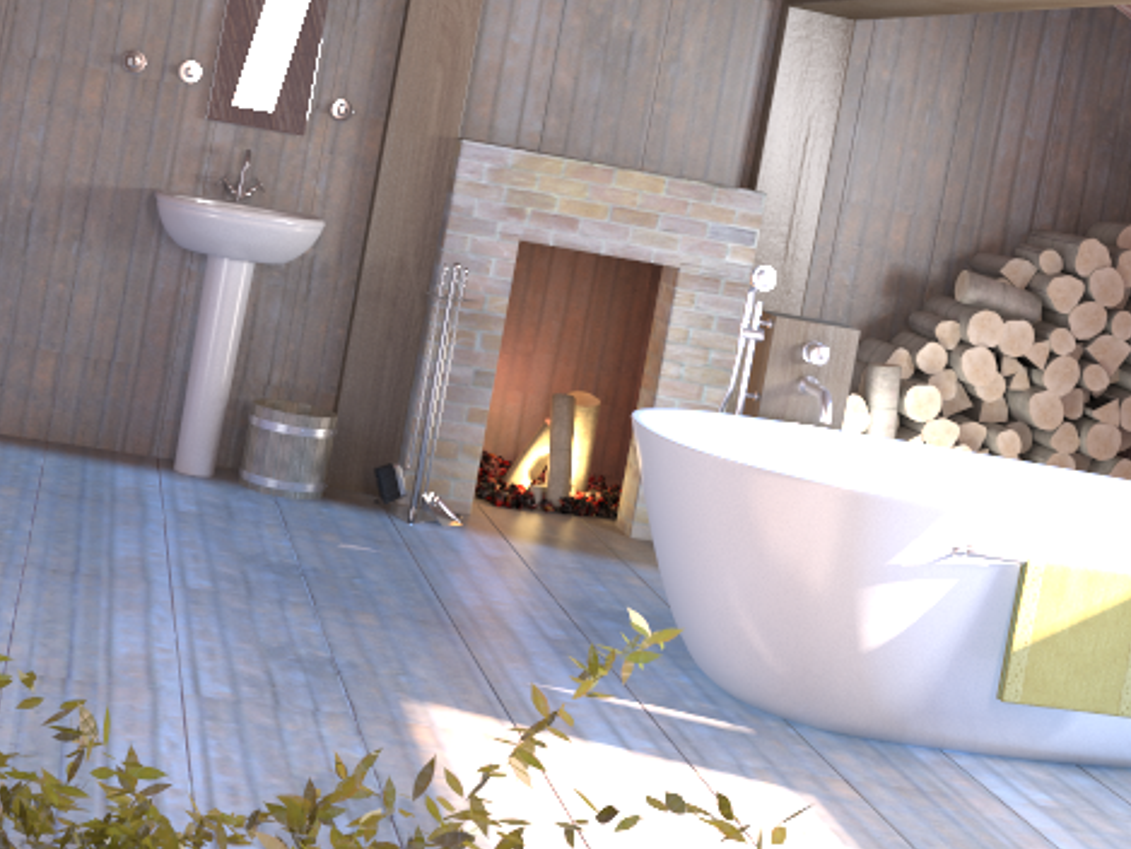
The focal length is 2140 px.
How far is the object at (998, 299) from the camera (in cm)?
764.7
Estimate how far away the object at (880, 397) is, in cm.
752.8
